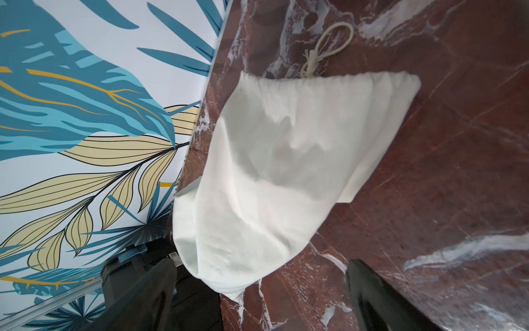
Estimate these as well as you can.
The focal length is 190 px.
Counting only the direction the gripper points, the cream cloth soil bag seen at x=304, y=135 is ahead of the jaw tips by 5.4 centimetres.
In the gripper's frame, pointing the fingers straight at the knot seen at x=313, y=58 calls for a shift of 4.7 centimetres right and 9.2 centimetres up.
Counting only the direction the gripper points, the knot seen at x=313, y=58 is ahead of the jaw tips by 12.8 centimetres.
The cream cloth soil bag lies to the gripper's right.
